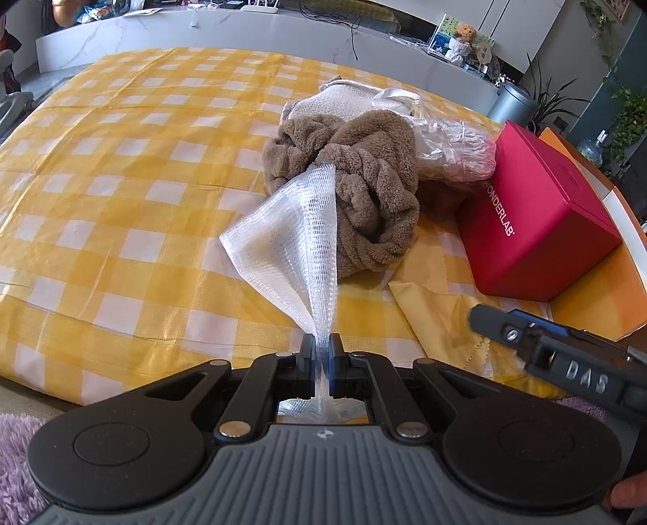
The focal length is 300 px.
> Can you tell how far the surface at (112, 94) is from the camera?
The surface at (112, 94) sits about 28.2 cm away.
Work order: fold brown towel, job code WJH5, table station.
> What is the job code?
The job code is WJH5.
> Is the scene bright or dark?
Bright, with daylight-like lighting.
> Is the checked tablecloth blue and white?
No, the checked tablecloth is yellow and white.
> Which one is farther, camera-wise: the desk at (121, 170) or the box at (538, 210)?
It would be the desk.
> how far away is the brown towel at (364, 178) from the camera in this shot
That's 19.0 cm.
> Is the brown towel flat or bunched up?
The brown towel is bunched up.
